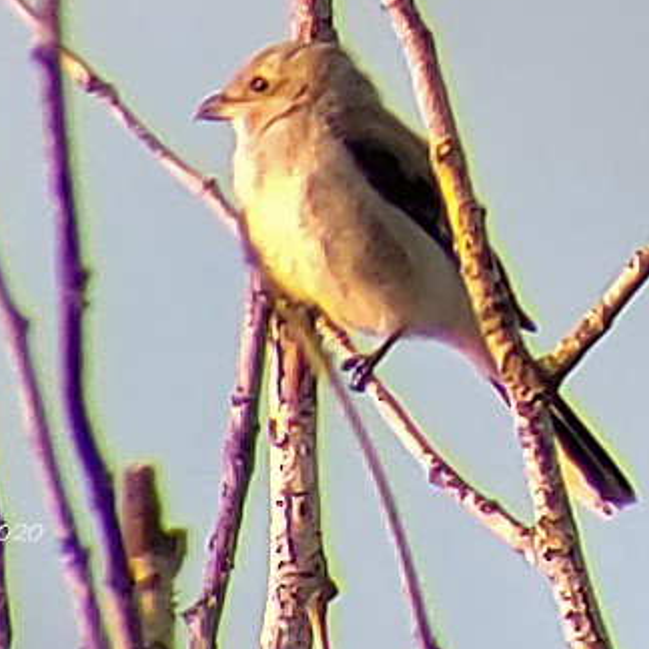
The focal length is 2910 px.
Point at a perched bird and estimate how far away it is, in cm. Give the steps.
Location: (365, 221)
Endpoints: (241, 69), (605, 513)
Apparent size = sqrt((605 - 241)**2 + (513 - 69)**2) = 574 px
Real size ~ 24.0 cm
Depth = focal length * real size / apparent size = 2910 * 24.0 / 574 = 121.7 cm
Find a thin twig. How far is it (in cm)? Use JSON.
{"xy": [107, 91], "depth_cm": 91.6}
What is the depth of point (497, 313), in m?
0.845
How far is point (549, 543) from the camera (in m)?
0.817
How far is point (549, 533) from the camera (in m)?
0.817
